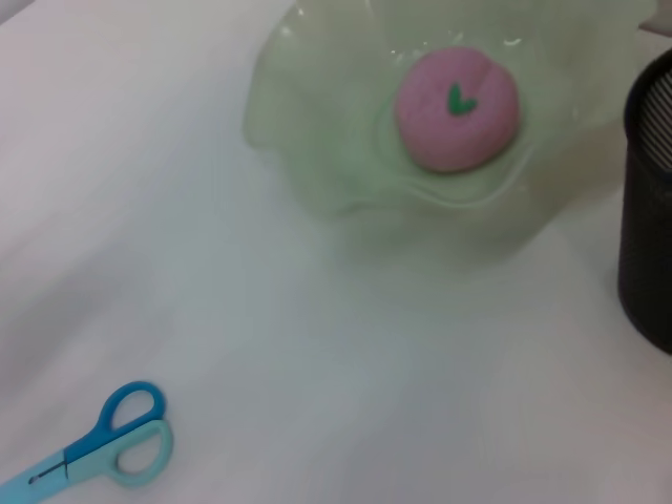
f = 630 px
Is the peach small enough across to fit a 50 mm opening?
No.
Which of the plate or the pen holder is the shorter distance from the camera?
pen holder
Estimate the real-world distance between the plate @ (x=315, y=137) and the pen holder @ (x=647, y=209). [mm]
206
